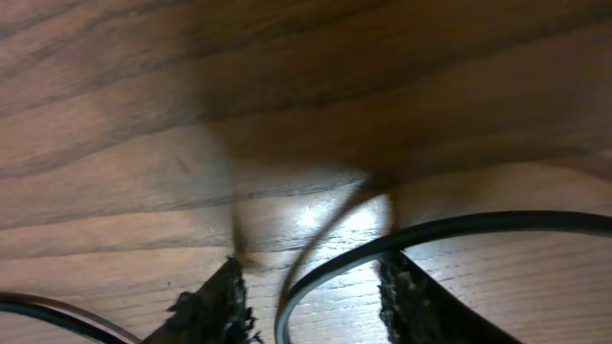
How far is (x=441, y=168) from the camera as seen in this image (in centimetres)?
7.8

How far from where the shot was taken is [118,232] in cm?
10.0

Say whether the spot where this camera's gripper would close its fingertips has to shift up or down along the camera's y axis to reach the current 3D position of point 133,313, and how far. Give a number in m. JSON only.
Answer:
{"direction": "down", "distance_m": 0.021}

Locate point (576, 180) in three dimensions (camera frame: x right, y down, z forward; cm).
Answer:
(6.8, 0.2, 7.6)

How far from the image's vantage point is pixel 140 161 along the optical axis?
0.086 metres

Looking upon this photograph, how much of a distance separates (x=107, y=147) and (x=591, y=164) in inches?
4.87

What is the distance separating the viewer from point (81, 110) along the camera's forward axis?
0.262 ft

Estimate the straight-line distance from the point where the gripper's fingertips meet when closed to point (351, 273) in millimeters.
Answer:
17

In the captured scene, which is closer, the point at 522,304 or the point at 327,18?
the point at 327,18

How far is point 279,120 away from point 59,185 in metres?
0.072

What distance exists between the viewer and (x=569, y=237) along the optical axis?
8.5cm

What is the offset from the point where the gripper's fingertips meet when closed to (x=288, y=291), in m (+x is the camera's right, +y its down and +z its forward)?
(-0.005, 0.007, 0.011)

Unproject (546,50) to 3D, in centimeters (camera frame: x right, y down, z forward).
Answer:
(5.0, -2.5, 6.3)

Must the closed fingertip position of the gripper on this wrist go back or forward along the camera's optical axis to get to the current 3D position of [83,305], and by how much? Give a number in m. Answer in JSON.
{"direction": "forward", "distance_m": 0.026}

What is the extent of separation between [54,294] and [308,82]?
0.423ft

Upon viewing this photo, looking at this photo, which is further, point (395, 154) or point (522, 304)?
point (522, 304)

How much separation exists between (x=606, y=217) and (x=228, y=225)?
4.01 inches

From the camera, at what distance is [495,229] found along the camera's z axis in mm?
84

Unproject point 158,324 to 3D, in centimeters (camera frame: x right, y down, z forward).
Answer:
(-5.8, 6.1, 12.2)

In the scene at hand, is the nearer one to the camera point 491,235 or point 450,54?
point 450,54

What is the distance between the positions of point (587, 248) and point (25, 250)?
0.179m

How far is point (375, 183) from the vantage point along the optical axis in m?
0.082

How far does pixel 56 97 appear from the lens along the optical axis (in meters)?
0.079

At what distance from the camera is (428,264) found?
0.309ft

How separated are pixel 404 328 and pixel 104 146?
0.094 metres
